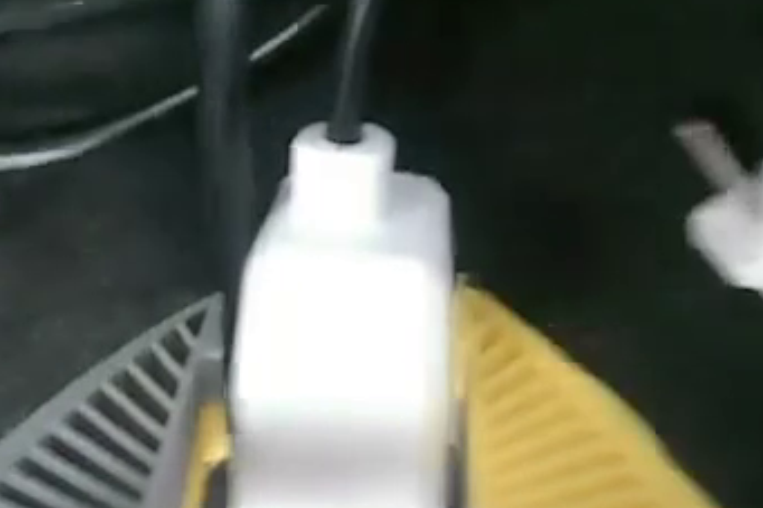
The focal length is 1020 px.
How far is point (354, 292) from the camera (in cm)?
9.4
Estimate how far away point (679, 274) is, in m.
0.120
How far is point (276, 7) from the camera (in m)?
0.111
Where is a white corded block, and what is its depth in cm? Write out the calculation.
Pixel: (341, 394)
Edges: (231, 403), (452, 407)
Size in the image = √((452 − 231)² + (407 − 403)²) = 221 px
Real size ≈ 2.1 cm
Depth = focal length × real size / size in the image = 1020 × 2.1 / 221 = 9.7 cm
